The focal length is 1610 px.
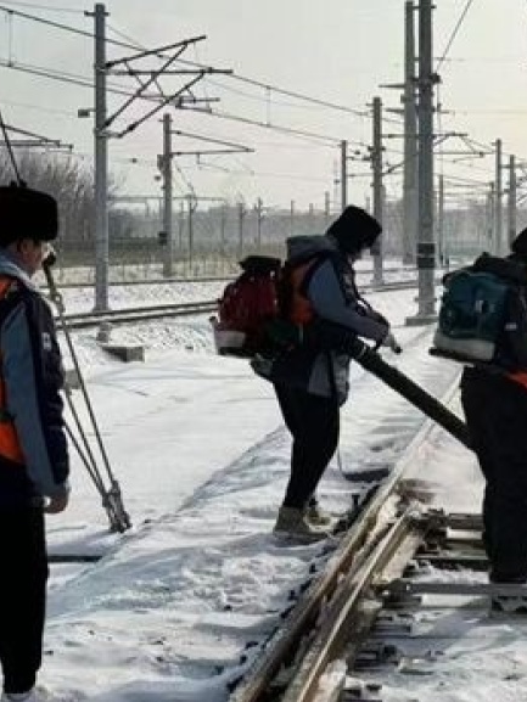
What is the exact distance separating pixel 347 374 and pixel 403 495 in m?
2.07

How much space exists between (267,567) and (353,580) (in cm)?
113

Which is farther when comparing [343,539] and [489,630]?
[343,539]

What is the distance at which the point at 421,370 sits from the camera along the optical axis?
23189mm

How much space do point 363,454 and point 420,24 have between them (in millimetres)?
18835

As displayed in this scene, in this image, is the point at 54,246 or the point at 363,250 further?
the point at 363,250

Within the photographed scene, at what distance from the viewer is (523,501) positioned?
7684 millimetres

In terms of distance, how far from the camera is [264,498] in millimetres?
11088

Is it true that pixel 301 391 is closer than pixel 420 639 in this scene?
No

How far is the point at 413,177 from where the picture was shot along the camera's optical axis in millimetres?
43917

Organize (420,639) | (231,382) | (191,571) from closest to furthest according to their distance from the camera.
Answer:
(420,639) < (191,571) < (231,382)

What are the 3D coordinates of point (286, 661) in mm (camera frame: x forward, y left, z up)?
(6499, -94, -1242)

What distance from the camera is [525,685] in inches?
243

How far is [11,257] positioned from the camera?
571cm

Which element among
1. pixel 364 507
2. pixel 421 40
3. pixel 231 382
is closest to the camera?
pixel 364 507

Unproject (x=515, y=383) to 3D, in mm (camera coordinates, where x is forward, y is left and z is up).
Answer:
(7600, -1195, -156)

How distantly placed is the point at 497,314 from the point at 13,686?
9.22 ft

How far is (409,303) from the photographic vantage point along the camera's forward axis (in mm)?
49113

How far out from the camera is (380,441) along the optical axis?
49.7ft

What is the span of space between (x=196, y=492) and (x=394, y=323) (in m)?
25.0

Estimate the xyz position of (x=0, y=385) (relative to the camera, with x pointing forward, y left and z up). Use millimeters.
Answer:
(5522, 895, -115)

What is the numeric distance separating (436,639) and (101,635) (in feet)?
4.81

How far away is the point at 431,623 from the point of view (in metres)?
7.22
